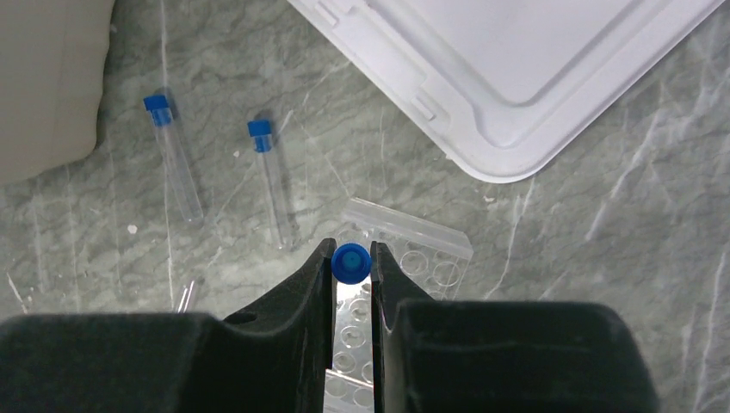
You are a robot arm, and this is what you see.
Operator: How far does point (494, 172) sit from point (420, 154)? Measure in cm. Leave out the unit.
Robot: 4.5
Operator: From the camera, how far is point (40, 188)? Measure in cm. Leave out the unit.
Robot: 26.2
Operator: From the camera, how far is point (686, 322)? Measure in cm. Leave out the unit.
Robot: 23.0
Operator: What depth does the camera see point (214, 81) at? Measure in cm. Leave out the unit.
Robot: 23.1
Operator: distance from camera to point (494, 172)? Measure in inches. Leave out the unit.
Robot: 8.2
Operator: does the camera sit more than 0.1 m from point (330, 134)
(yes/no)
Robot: Yes.
